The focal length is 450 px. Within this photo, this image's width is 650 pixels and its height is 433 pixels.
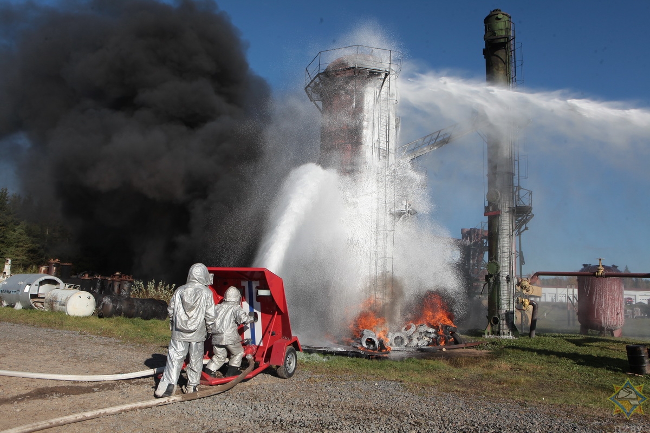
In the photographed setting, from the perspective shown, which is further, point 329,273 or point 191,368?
point 329,273

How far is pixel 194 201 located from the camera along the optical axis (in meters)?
23.8

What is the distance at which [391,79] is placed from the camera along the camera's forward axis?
2422 cm

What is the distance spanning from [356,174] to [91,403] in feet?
56.4

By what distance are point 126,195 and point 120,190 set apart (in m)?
0.42

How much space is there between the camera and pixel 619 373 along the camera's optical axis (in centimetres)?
1018

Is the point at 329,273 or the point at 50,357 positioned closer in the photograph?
the point at 50,357

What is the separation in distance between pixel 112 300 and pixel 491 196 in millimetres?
16415

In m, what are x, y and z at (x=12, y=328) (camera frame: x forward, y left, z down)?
(13.93, 9.78, 3.50)

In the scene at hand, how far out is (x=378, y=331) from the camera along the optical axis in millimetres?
15539

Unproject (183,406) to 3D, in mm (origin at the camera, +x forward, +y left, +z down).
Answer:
(5816, 1843, 2487)

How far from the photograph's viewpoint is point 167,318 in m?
18.6

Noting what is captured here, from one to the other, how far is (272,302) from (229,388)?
1727mm

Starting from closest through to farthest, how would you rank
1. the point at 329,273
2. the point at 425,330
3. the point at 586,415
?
the point at 586,415 → the point at 425,330 → the point at 329,273

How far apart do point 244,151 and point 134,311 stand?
10.4 metres

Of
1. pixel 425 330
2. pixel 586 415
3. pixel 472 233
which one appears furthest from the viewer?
pixel 472 233

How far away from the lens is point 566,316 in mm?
46281

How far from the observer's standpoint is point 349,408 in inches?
238

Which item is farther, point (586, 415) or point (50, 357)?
point (50, 357)

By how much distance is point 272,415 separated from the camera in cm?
557

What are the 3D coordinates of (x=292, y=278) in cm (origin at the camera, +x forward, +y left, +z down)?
(1966, 145, 274)

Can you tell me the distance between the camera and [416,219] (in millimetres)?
23219

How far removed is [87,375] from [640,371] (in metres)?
11.2
